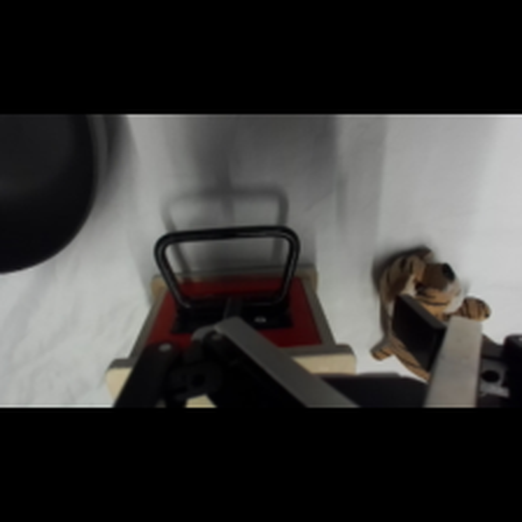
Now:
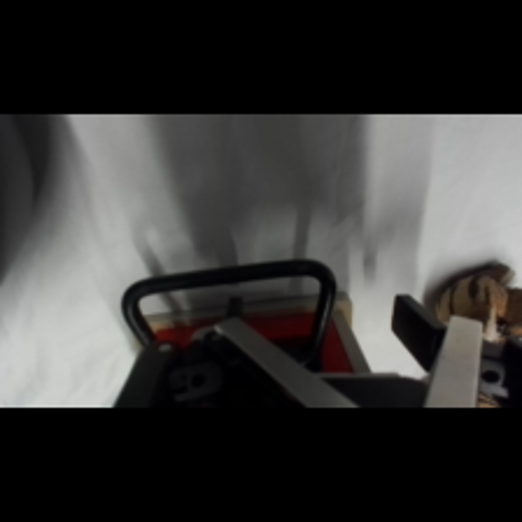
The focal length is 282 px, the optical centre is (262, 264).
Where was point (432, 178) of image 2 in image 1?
[373, 180]
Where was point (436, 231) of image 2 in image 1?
[379, 220]
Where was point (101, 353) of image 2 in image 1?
[124, 302]
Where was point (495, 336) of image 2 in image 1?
[413, 293]
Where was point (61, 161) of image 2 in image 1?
[119, 152]
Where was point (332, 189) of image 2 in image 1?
[303, 183]
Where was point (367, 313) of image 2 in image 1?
[330, 282]
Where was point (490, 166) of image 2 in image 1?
[413, 174]
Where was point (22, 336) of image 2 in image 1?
[65, 283]
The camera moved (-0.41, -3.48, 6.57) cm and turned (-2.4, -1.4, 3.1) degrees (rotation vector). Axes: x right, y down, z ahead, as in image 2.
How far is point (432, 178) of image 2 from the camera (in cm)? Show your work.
Same point in image 1: (373, 180)
Lens distortion: small
With the camera's turn undone = (373, 180) rotated by (2.4, 1.4, -3.1) degrees = (378, 160)
Parallax in x = 378 − 432 = -54 px
Pixels from centre = 378 − 262 = 116 px
Depth = (focal length × move right − pixels from centre × move ahead) / parallax = (282 × (-0.41) − 116 × 6.57) / (-54) = (-115.62 − 762.12) / (-54) = -877.74 / (-54) = 16.3 cm
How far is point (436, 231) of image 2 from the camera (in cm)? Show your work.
Same point in image 1: (379, 220)
Lens distortion: small
With the camera's turn undone = (379, 220) rotated by (2.4, 1.4, -3.1) degrees = (385, 201)
Parallax in x = 385 − 436 = -51 px
Pixels from centre = 385 − 262 = 123 px
Depth = (focal length × move right − pixels from centre × move ahead) / parallax = (282 × (-0.41) − 123 × 6.57) / (-51) = (-115.62 − 808.11) / (-51) = -923.73 / (-51) = 18.1 cm
